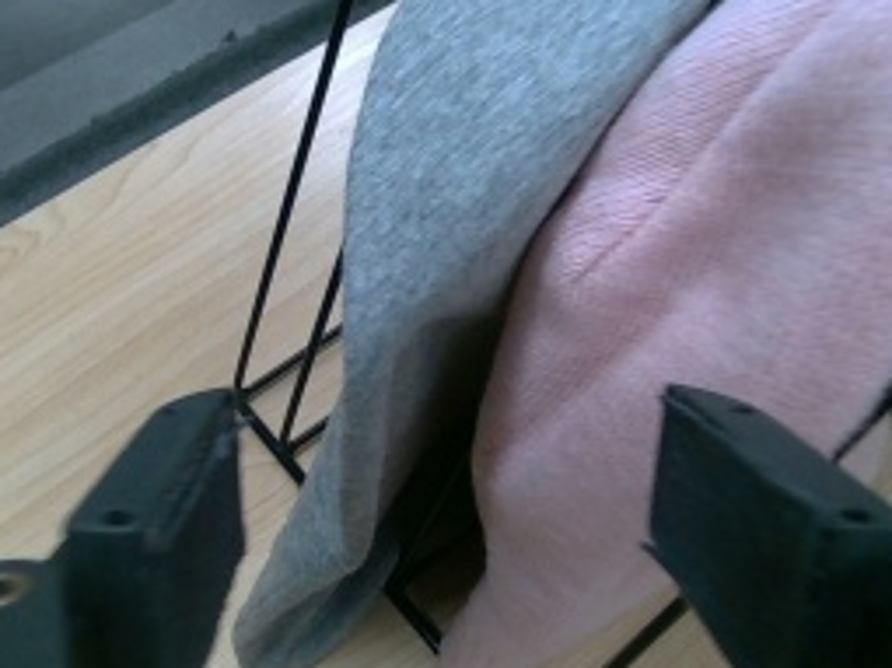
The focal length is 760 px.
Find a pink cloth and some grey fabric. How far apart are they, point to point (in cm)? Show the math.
Pink cloth: pixel (862, 134), depth ≈ 9.4 cm
Grey fabric: pixel (515, 57), depth ≈ 11.4 cm
Difference in the image plane ≈ 4.4 cm
Depth difference = 11.4 − 9.4 = 2.0 cm
Total distance = √(difference in the image plane² + depth difference²) = √(4.4² + 2.0²) = 4.8 cm
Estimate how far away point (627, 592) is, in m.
0.155
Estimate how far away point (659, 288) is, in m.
0.118
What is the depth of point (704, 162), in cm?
11.1
